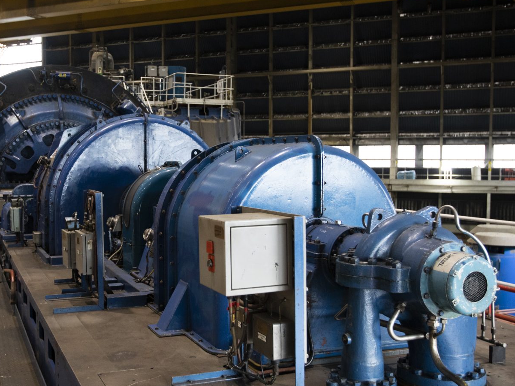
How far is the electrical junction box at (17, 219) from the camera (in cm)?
840.6
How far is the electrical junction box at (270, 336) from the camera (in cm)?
287.7
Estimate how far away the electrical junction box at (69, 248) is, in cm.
550.4
